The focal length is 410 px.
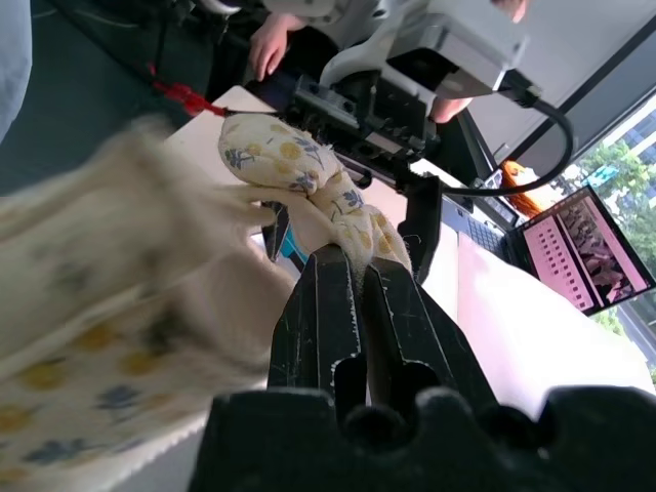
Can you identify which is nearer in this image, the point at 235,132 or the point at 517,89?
the point at 235,132

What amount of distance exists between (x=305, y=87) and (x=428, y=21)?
2.26 inches

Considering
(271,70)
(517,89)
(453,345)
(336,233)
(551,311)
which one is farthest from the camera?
(271,70)

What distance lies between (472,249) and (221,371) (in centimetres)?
52.3

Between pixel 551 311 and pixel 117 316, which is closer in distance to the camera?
pixel 117 316

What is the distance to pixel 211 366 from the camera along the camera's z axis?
0.400ft

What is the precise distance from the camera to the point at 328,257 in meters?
0.091

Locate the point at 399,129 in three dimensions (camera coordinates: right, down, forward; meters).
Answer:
(0.034, -0.051, 0.183)

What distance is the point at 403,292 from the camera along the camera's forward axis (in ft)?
0.248

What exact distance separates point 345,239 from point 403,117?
0.113 m

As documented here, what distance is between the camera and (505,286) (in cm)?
56.5

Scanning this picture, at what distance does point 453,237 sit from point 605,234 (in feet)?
1.303

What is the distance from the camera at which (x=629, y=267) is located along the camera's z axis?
0.707m

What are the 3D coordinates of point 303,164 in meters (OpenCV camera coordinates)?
(-0.005, -0.021, 0.107)

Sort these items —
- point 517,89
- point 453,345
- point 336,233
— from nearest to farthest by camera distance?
1. point 453,345
2. point 336,233
3. point 517,89

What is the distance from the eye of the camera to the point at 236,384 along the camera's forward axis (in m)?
0.128

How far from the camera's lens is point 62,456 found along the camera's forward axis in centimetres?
15.8

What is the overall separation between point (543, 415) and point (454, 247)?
1.761 ft

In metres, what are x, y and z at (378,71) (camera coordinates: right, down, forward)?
(0.025, -0.080, 0.189)

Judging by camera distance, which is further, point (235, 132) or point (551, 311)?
point (551, 311)

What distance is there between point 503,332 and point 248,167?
468mm

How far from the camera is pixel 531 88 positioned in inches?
7.18

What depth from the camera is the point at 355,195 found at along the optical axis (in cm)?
11.0
